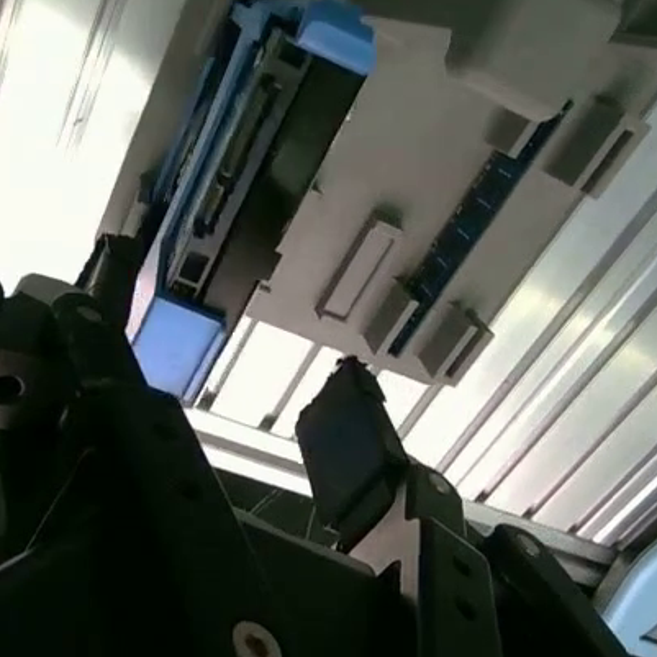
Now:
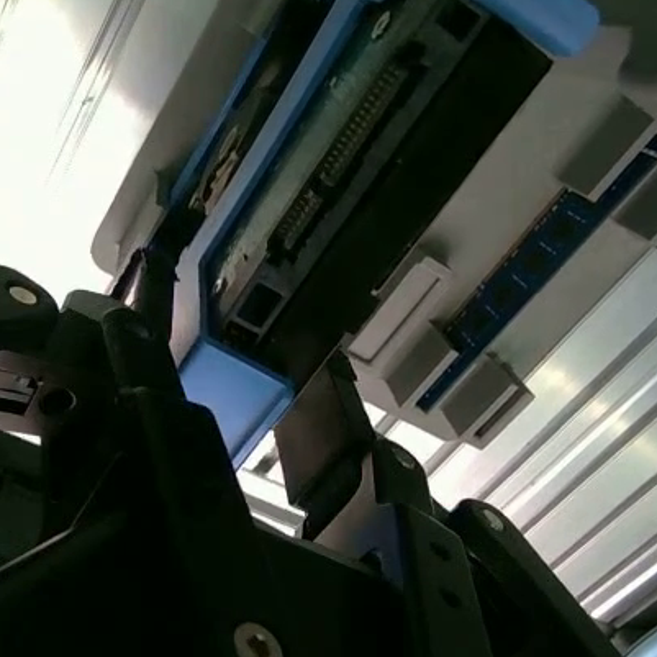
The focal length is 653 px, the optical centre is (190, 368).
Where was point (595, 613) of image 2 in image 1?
[597, 540]
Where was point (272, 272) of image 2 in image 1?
[199, 242]
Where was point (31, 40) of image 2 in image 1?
[25, 78]
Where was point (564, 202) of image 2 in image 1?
[495, 161]
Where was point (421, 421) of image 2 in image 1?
[397, 368]
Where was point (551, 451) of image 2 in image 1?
[527, 386]
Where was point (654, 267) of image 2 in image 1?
[593, 206]
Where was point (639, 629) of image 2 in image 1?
[639, 546]
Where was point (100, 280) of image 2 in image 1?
hidden
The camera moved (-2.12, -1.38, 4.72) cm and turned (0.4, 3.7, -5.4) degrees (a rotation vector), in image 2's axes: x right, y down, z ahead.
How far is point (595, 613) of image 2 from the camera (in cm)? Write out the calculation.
Same point in image 1: (597, 540)
Lens distortion: too large to triangulate
Estimated depth ≈ 41.7 cm
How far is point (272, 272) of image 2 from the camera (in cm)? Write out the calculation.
Same point in image 1: (199, 242)
Lens distortion: small
With the camera's turn undone = (199, 242) rotated by (-0.4, -3.7, 5.4) degrees = (168, 246)
Disparity in x = 168 − 272 = -104 px
Pixels from centre = 168 − 190 = -22 px
Depth = (focal length × move right − pixels from centre × move ahead) ÷ disparity = (653 × (-2.12) − (-22) × 4.72) ÷ (-104) = (-1384.36 − (-103.84)) ÷ (-104) = -1280.52 ÷ (-104) = 12.3 cm
